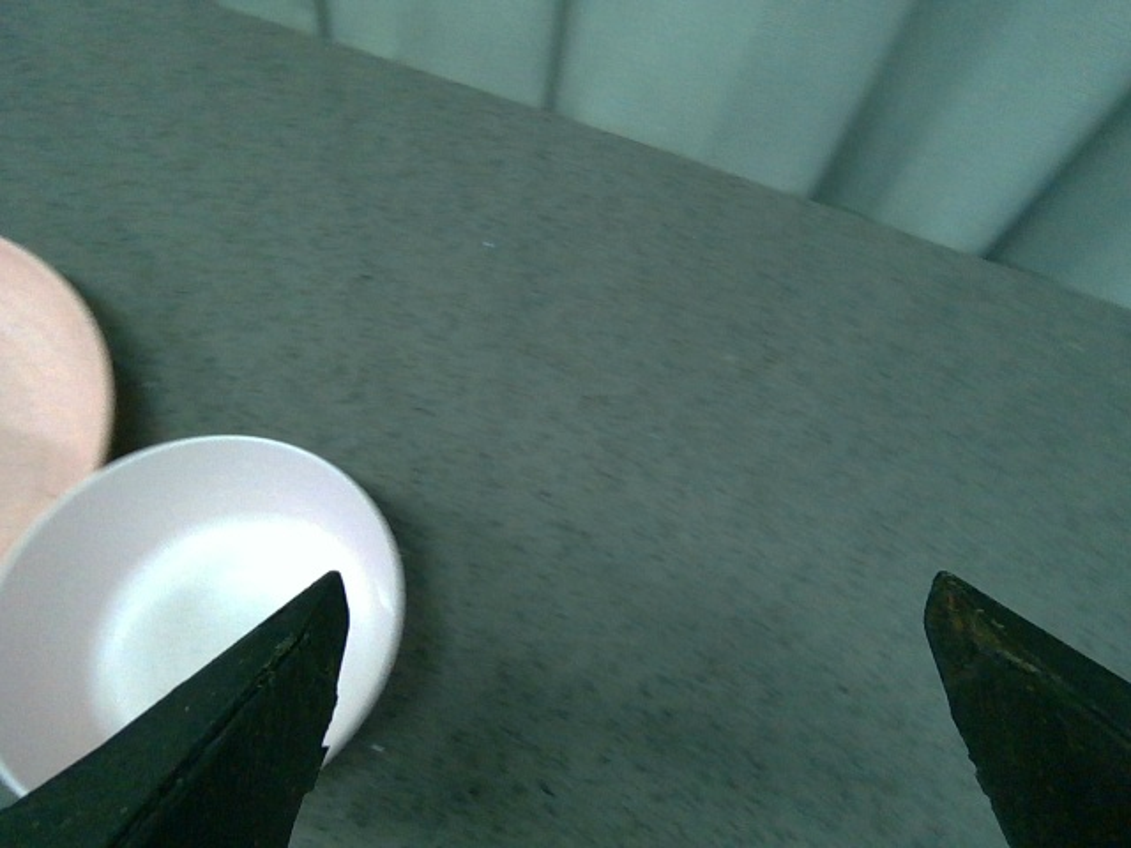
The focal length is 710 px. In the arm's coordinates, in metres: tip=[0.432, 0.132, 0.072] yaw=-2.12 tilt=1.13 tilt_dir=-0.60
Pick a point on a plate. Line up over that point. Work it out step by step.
Plate: pixel (57, 378)
Spot straight below the gripper: (530, 780)
Gap right in the picture ≈ -0.198 m
Gap up in the picture ≈ 0.136 m
Picture right, in the arm's axes = (cos(yaw), sin(yaw)) = (cos(-2.12), sin(-2.12)) = (-0.522, -0.853)
Picture up, in the arm's axes = (-sin(yaw), cos(yaw)) = (0.853, -0.522)
Move = gap right × picture right + gap up × picture up = -0.198 × (-0.522, -0.853) + 0.136 × (0.853, -0.522) = (0.219, 0.098) m
Goal = tip + move = (0.432, 0.132) + (0.219, 0.098) = (0.651, 0.230) m
Distance to move = √(0.219² + 0.098²) = 0.240 m
Lined up to begin with (within 0.02 m)? 0.240 ≥ 0.02, so no
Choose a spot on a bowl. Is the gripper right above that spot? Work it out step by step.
Bowl: pixel (182, 543)
Spot straight below the gripper: (530, 780)
Gap right in the picture ≈ -0.129 m
Gap up in the picture ≈ 0.069 m
Picture right, in the arm's axes = (cos(yaw), sin(yaw)) = (cos(-2.12), sin(-2.12)) = (-0.522, -0.853)
Picture up, in the arm's axes = (-sin(yaw), cos(yaw)) = (0.853, -0.522)
Move = gap right × picture right + gap up × picture up = -0.129 × (-0.522, -0.853) + 0.069 × (0.853, -0.522) = (0.126, 0.074) m
Goal = tip + move = (0.432, 0.132) + (0.126, 0.074) = (0.558, 0.206) m
Distance to move = √(0.126² + 0.074²) = 0.146 m
Lined up (within 0.02 m)? 0.146 ≥ 0.02, so no
